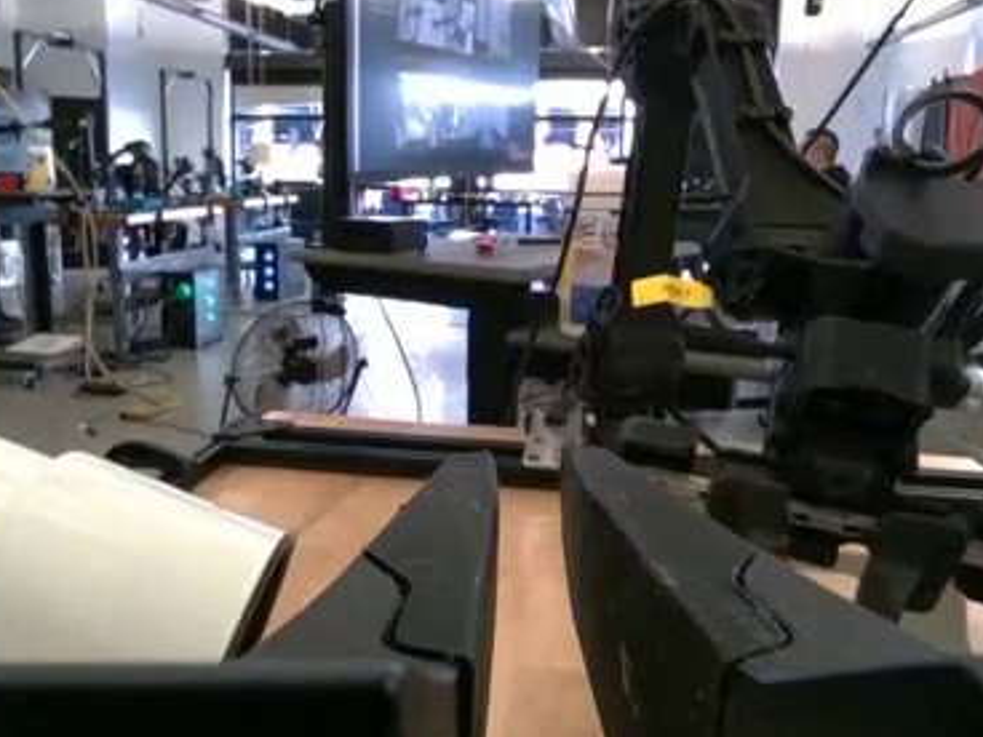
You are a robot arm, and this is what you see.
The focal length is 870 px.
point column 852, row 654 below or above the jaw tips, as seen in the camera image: below
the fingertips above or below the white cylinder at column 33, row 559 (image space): above
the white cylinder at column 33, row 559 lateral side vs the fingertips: left
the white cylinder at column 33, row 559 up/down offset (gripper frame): down by 5.0 inches
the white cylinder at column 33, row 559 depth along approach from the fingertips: 6.3 inches
